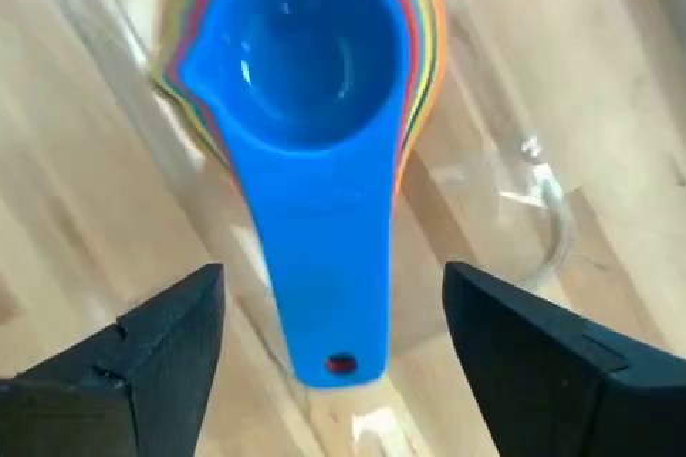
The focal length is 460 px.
How far to go forward till I'm level with the basket near (x=543, y=216)? Measure in centimetres.

8.7 cm

How far to go forward till I'm level with the measuring cups near (x=301, y=61)? Measure in centimetres.

2.5 cm

Tell me the sideways distance I'd have to cover to line up with the measuring cups near (x=301, y=61). Measure in centimetres.

left: 0.9 cm

Side offset from my fingertips to the basket near (x=543, y=216)? Measure in centimetres.

right: 9.7 cm

Seen from my wrist camera, is the measuring cups near (x=301, y=61) above or below my line, and how far? Measure in centimetres.

up: 4.8 cm

